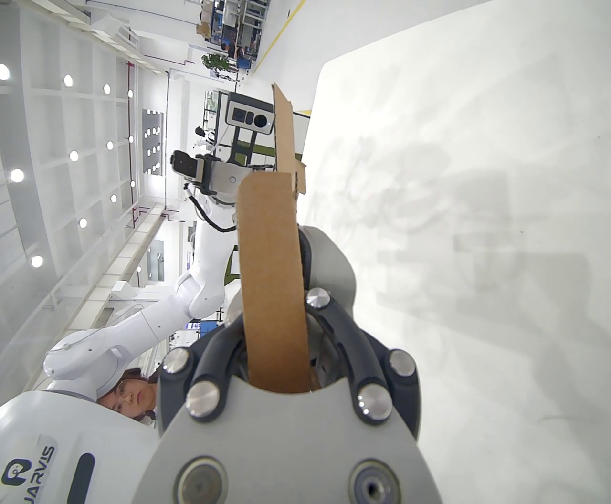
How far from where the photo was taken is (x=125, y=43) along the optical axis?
442.3cm

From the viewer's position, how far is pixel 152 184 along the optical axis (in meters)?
6.026

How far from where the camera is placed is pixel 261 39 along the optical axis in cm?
428.4

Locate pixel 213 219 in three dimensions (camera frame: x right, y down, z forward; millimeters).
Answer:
(-144, -31, 369)

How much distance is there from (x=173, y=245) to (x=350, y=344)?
6517 millimetres

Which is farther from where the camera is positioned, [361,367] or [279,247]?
[279,247]

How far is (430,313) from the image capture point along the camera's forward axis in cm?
25.0

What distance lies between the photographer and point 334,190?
18.53 inches

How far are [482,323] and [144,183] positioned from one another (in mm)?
7441

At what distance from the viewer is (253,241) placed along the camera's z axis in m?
0.088

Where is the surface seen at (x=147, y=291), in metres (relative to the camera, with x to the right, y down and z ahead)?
(-3.453, 1.185, 4.964)

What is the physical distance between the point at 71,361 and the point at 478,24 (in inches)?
31.45

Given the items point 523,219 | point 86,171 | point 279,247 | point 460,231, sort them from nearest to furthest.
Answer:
1. point 279,247
2. point 523,219
3. point 460,231
4. point 86,171

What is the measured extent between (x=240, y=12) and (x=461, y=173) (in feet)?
18.638

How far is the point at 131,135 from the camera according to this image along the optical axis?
18.860ft

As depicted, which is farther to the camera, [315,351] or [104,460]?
[104,460]

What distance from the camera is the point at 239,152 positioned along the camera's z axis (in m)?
0.358
